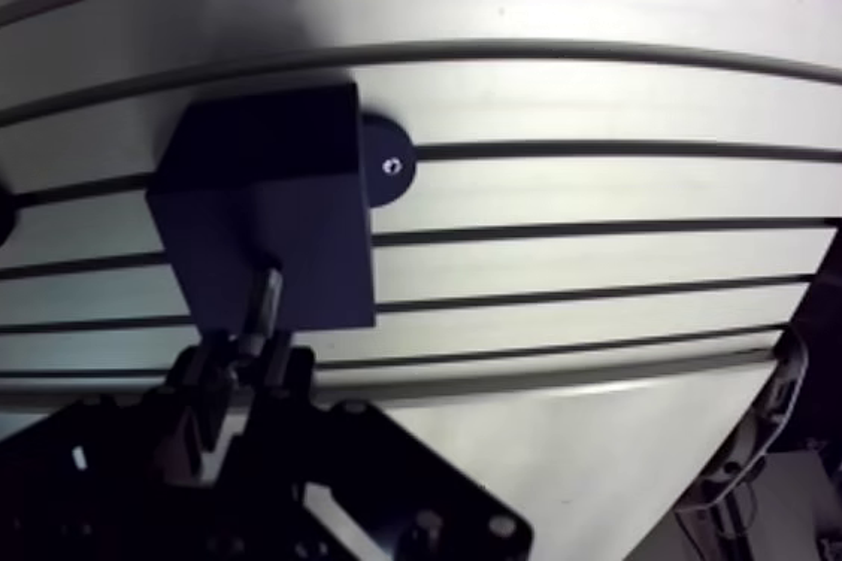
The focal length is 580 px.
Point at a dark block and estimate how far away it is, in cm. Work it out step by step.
Pixel: (256, 197)
Edges: (157, 223), (366, 204)
Span in the image = √((366 - 157)² + (223 - 204)²) = 210 px
Real span ≈ 7.3 cm
Depth = focal length · real span / span in the image = 580 · 7.3 / 210 = 20.2 cm
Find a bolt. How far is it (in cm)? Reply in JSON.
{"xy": [391, 164], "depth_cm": 24.4}
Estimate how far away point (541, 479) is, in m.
0.464
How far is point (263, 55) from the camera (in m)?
0.222
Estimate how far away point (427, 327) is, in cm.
33.7
